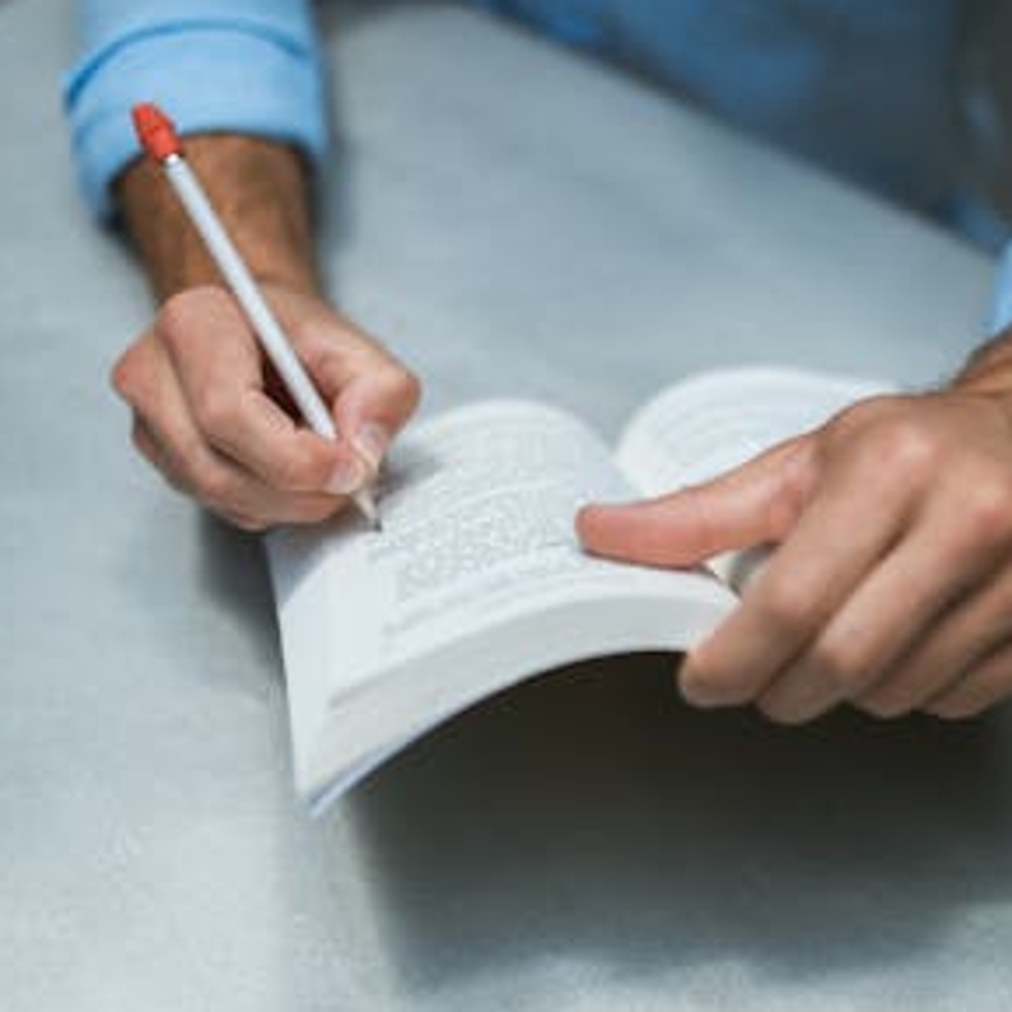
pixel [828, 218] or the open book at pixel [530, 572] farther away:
Pixel [828, 218].
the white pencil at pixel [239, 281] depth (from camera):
61.6 centimetres.
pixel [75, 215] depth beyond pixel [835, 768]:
17.1 centimetres.
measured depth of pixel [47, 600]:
64.9 centimetres.
